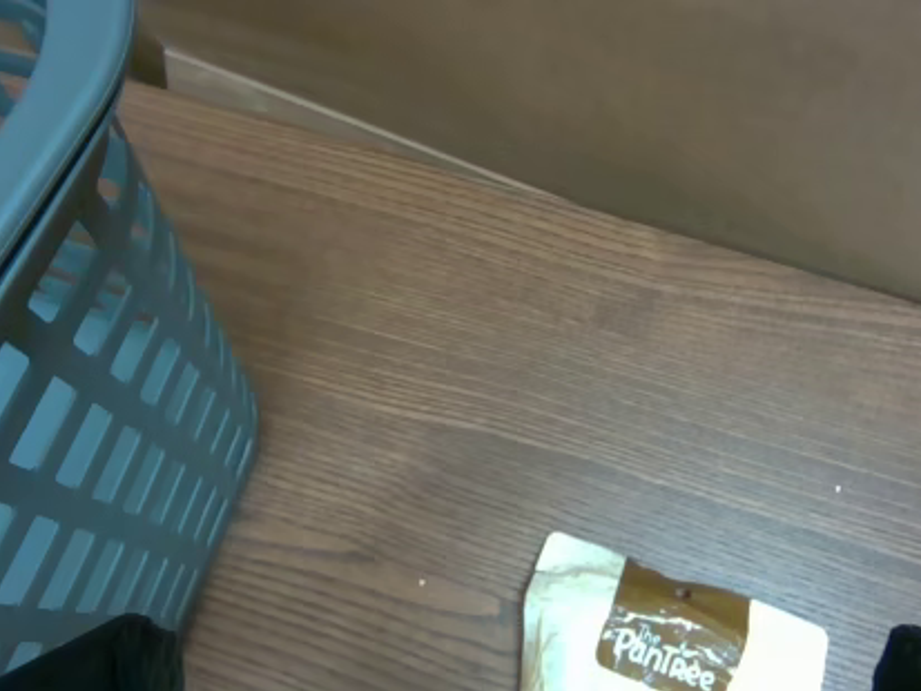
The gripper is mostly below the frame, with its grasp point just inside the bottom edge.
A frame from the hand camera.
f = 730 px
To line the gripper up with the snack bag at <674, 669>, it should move 8 centimetres right and 20 centimetres down.
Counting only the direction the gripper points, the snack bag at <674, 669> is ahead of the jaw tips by 19 centimetres.
